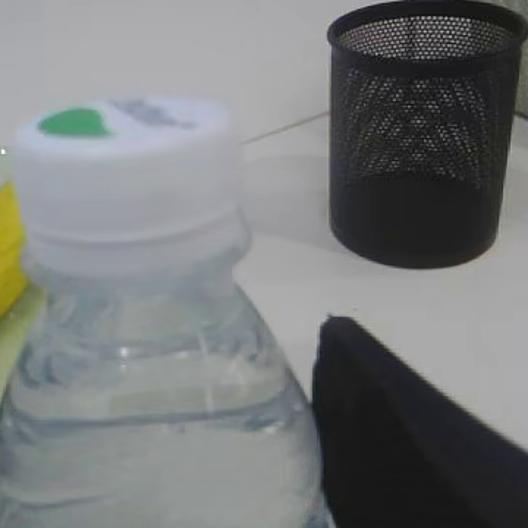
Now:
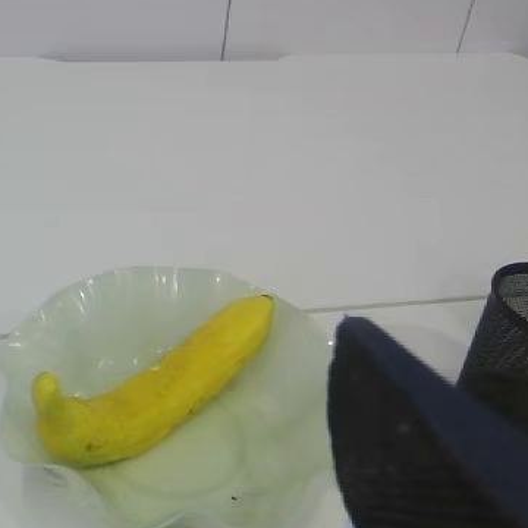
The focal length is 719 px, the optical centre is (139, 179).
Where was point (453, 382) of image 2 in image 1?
[327, 201]
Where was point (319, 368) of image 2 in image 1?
[136, 222]
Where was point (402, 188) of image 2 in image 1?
[234, 34]
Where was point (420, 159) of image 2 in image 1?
[249, 4]
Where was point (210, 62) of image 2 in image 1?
out of view
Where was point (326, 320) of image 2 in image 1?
[162, 183]
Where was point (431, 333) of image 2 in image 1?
[291, 159]
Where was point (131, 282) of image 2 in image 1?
out of view
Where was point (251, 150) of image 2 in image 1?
[57, 44]
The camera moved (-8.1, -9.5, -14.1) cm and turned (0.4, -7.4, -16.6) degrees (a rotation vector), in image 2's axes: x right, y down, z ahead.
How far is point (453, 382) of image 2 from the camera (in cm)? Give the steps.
Match in image 1: (327, 201)
Lens distortion: small
Without the rotation = (327, 201) rotated by (-0.4, 7.4, 16.6) degrees = (413, 276)
Disparity in y = 276 - 382 = -106 px
Pixels from centre = 276 - 179 = 97 px
Depth = (focal length * move down - pixels from centre * move ahead) / disparity = (719 * (-9.5) - 97 * (-14.1)) / (-106) = (-6830.5 - (-1367.7)) / (-106) = -5462.8 / (-106) = 51.5 cm
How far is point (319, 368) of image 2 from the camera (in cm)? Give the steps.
Match in image 1: (136, 222)
Lens distortion: small
Without the rotation = (136, 222) rotated by (-0.4, 7.4, 16.6) degrees = (215, 238)
Disparity in y = 238 - 368 = -130 px
Pixels from centre = 238 - 179 = 59 px
Depth = (focal length * move down - pixels from centre * move ahead) / disparity = (719 * (-9.5) - 59 * (-14.1)) / (-130) = (-6830.5 - (-831.9)) / (-130) = -5998.6 / (-130) = 46.1 cm
